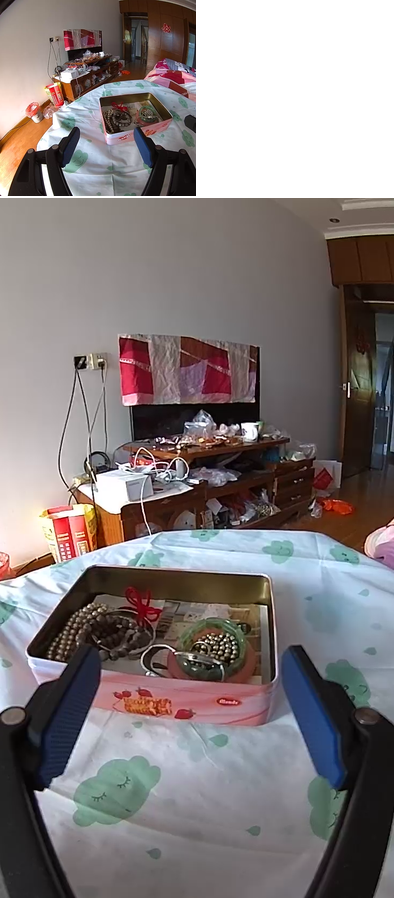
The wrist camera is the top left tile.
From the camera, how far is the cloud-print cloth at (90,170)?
0.146 metres

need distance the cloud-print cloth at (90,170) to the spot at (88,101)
0.249 metres

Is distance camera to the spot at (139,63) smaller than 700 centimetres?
Yep

